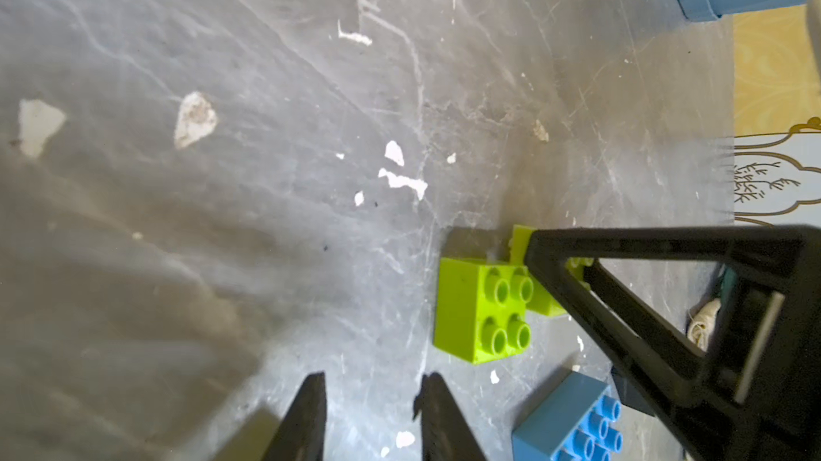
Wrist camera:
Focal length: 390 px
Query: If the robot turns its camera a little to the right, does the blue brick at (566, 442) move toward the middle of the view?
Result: yes
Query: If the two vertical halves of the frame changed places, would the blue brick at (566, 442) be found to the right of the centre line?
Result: no
